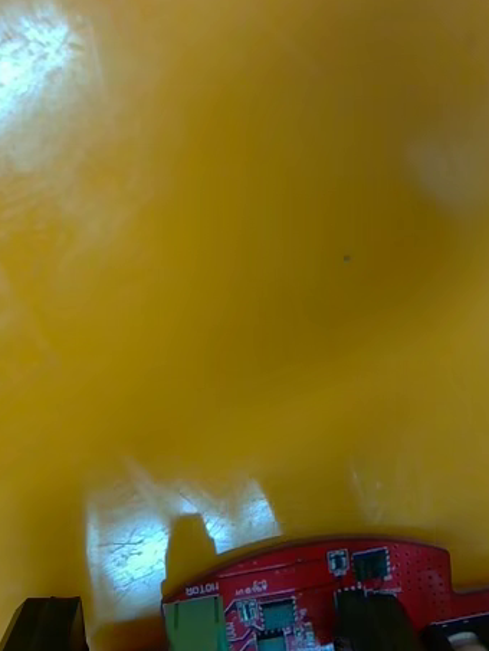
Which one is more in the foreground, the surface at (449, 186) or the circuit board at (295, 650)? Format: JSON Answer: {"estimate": "surface at (449, 186)"}
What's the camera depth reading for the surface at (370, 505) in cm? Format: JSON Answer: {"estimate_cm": 10.1}
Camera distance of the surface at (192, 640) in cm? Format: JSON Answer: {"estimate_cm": 9.4}
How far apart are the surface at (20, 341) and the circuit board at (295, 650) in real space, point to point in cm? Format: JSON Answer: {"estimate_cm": 7.7}
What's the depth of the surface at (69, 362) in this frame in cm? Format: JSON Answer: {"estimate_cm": 8.3}
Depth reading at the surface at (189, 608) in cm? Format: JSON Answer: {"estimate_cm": 9.9}
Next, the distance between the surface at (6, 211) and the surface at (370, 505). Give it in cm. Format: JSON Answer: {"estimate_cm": 7.7}
